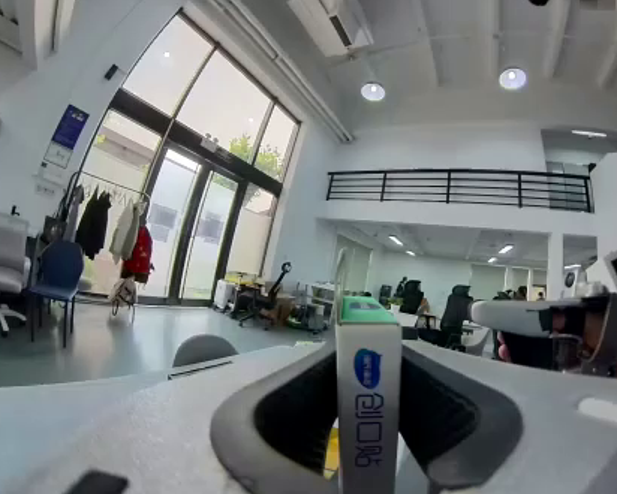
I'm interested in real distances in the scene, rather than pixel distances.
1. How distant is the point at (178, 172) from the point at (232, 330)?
260.9 centimetres
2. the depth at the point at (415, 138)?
496.7 centimetres
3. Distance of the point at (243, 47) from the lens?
339.5 centimetres
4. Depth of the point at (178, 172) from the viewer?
347.8 centimetres
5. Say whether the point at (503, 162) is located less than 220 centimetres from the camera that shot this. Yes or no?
no
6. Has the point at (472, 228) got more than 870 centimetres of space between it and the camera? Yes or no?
no
